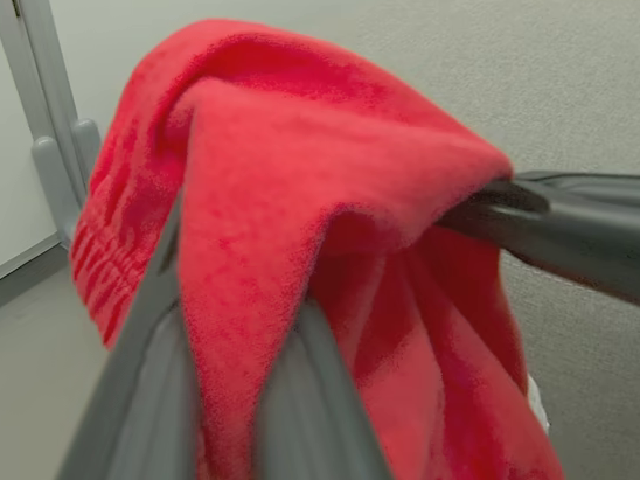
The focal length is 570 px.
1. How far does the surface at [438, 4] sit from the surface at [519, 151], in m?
It comes to 0.356 m.
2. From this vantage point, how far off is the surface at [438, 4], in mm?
The depth is 730 mm.
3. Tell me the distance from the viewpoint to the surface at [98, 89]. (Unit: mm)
Roughly 807 mm from the viewpoint.
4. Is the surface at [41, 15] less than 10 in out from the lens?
No
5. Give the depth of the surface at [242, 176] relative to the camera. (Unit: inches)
It's about 3.2 in away.
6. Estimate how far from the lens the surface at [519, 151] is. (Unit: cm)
I'd estimate 45.8 cm.
